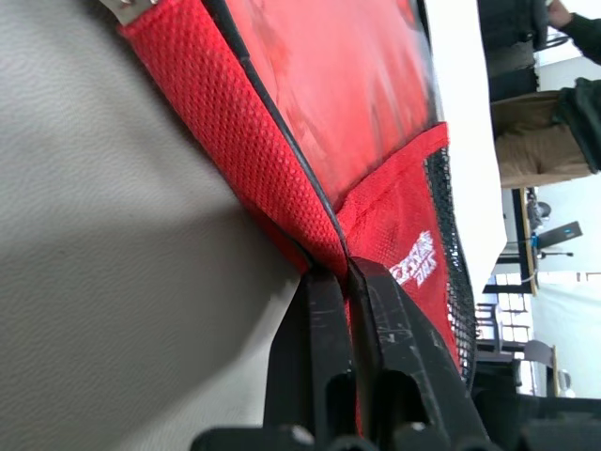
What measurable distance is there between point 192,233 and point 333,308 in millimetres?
36

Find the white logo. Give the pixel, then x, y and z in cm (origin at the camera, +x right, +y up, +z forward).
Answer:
(413, 261), at (4.5, -1.4, 14.8)

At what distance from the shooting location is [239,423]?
0.315ft

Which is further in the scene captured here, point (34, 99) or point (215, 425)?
point (215, 425)

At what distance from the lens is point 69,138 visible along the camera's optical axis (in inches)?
2.58

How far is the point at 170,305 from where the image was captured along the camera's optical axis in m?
0.080

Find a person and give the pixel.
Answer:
(526,141)

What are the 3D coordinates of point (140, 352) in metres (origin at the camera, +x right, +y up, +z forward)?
(-0.033, -0.026, 0.075)

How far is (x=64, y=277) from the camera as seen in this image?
0.213ft

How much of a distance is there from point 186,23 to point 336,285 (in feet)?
0.185

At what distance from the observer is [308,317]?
0.069 metres

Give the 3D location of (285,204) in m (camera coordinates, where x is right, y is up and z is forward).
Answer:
(-0.003, 0.005, 0.077)

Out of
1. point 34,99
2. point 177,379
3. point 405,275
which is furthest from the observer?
point 405,275

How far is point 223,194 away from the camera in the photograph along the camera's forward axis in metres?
0.090

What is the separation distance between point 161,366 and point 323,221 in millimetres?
46

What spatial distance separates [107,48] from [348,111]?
71 millimetres

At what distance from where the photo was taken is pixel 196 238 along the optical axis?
0.085 meters

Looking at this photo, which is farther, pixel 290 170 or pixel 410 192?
pixel 410 192

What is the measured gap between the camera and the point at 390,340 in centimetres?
6.4
